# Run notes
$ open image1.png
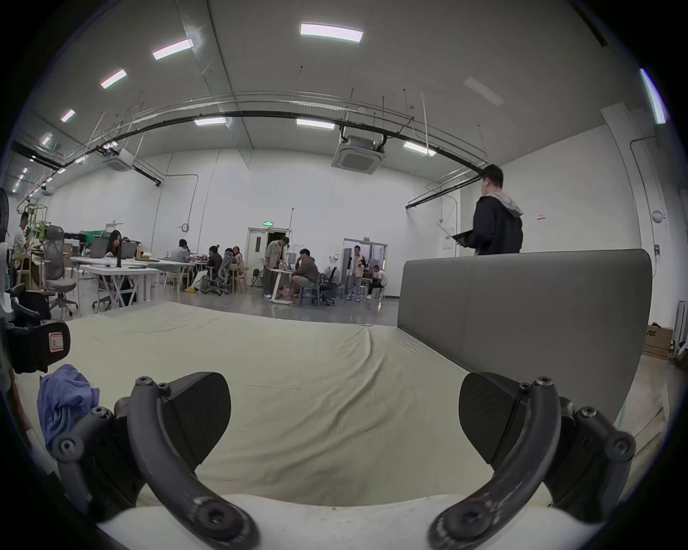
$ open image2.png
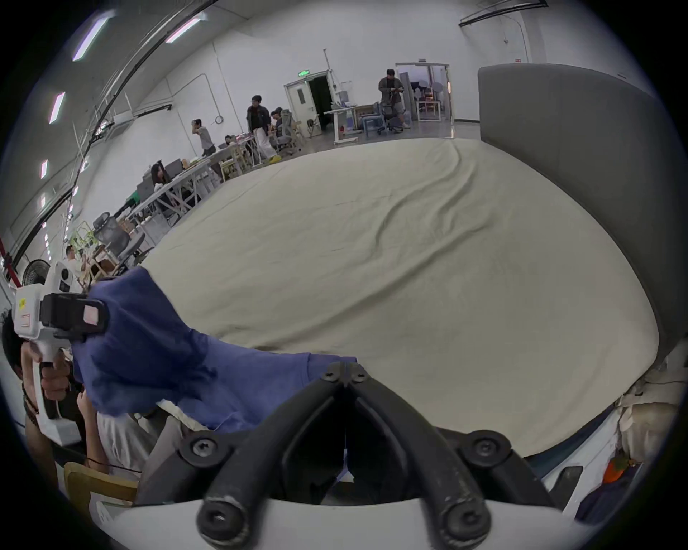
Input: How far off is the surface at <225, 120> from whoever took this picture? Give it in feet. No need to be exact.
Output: Depth: 16 ft.
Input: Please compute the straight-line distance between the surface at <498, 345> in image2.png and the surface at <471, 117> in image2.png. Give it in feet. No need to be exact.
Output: Roughly 26 ft in a straight line.
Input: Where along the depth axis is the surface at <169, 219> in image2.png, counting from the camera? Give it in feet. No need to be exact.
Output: That's 7 ft.
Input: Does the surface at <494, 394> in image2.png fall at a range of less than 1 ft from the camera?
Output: yes
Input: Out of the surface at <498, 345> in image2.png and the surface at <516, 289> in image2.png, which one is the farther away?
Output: The surface at <516, 289> in image2.png is further away.
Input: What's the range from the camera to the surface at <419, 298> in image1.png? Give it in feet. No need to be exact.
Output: About 4 ft from the camera.
